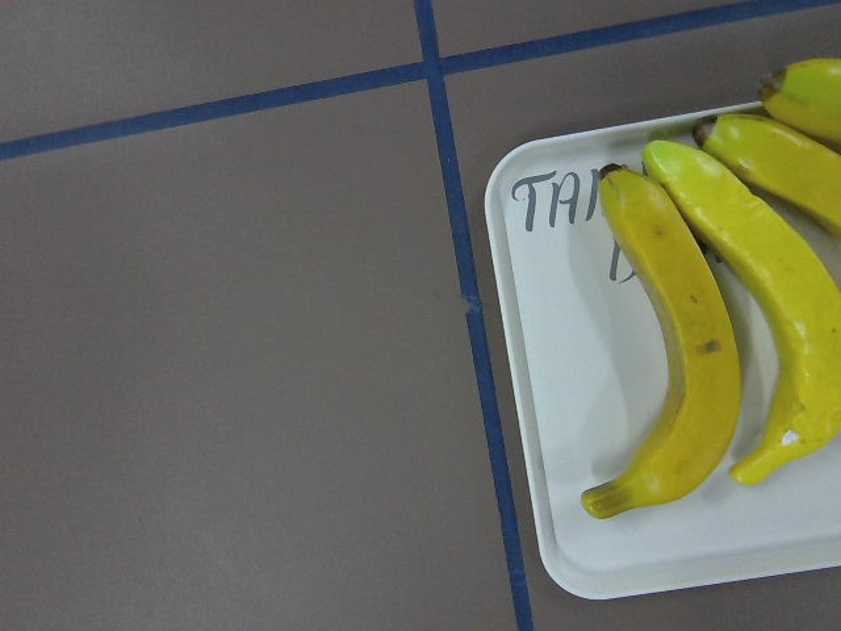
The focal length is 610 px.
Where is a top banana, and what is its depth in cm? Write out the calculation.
Pixel: (802, 95)
Endpoints: (800, 62), (800, 129)
Apparent span = 129 - 62 = 67 px
Actual span ≈ 3.3 cm
Distance = focal length * actual span / apparent span = 610 * 3.3 / 67 = 30.0 cm
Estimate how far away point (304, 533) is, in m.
0.372
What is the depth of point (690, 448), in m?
0.326
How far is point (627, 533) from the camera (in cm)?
36.2
